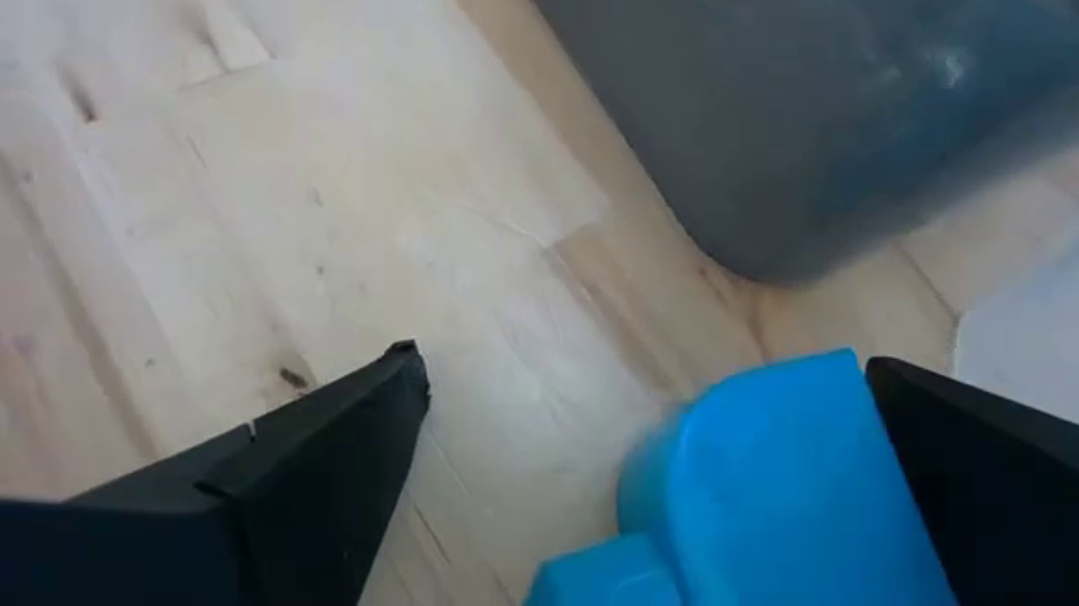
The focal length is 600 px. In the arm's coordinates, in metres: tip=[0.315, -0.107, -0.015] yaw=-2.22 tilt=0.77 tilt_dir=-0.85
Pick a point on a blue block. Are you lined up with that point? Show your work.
Blue block: at (786, 479)
Where the gripper would land, going straight down: (645, 381)
Offset right in the picture ≈ 0.010 m
Offset up in the picture ≈ -0.019 m
Picture right, in the arm's axes = (cos(yaw), sin(yaw)) = (cos(-2.22), sin(-2.22)) = (-0.605, -0.797)
Picture up, in the arm's axes = (-sin(yaw), cos(yaw)) = (0.797, -0.605)
Move = offset right × picture right + offset up × picture up = 0.010 × (-0.605, -0.797) + (-0.019) × (0.797, -0.605) = (-0.021, 0.004) m
Target = tip + move = (0.315, -0.107) + (-0.021, 0.004) = (0.294, -0.103) m
Length of the move = √((-0.021)² + 0.004²) = 0.021 m
Lined up (within 0.02 m)? 0.021 ≥ 0.02, so no
